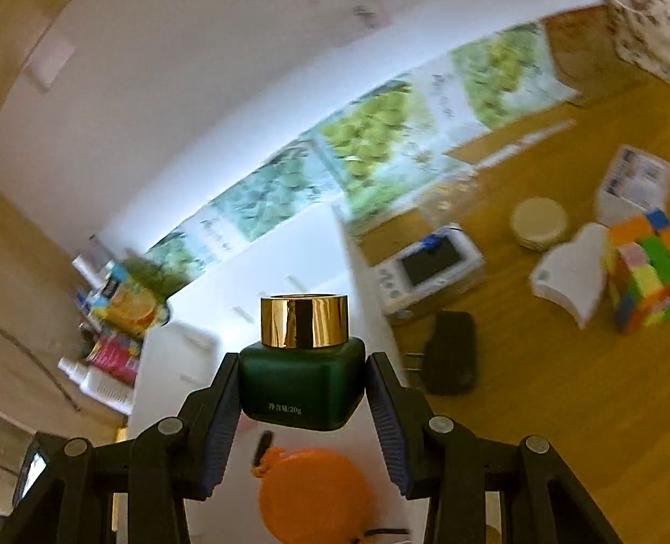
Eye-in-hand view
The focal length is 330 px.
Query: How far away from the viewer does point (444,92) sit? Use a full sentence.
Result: The z-distance from the camera to point (444,92) is 36.0 cm.
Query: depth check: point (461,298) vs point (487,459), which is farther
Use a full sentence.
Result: Depth comparison of point (461,298) and point (487,459): the farther is point (461,298).
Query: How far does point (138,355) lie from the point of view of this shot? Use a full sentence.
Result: The camera sees point (138,355) at a depth of 42.3 cm.
